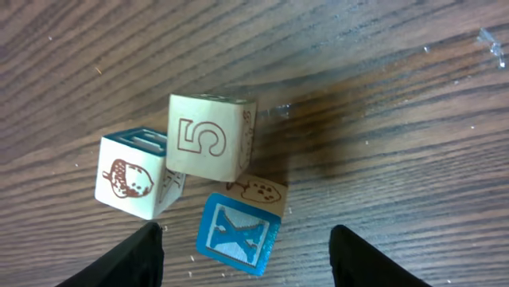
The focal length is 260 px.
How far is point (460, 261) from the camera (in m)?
0.118
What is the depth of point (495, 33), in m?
0.098
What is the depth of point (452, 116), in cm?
10.7
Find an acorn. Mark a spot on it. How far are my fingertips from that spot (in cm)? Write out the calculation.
Where the fingertips would meet: at (251, 237), depth ≈ 9.5 cm
Acorn: at (131, 177), depth ≈ 11.0 cm
Forward = object depth - fingertip depth = 11.0 - 9.5 = 1.5 cm
Right of the fingertips ≈ -5.1 cm
Down from the fingertips ≈ -2.0 cm
Distance = sqrt(forward^2 + right^2 + down^2) = sqrt(1.5^2 + (-5.1)^2 + (-2.0)^2) = 5.7 cm
